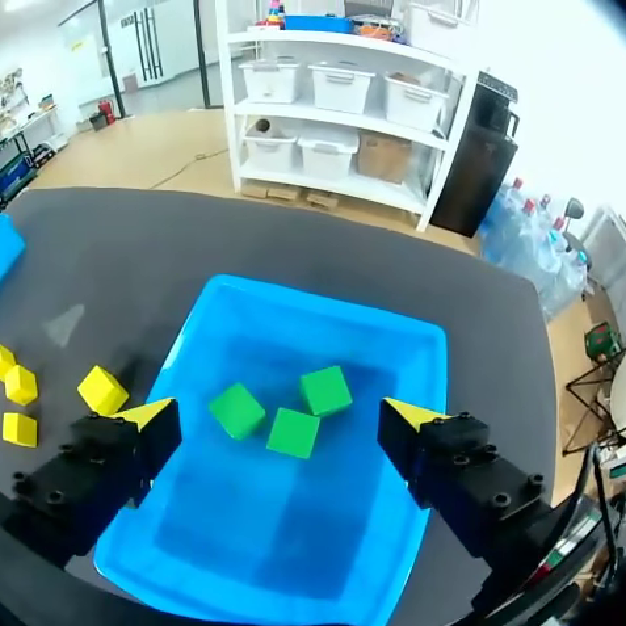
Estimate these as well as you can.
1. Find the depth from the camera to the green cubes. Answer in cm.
approx. 17.7cm
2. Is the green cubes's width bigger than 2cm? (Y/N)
Y
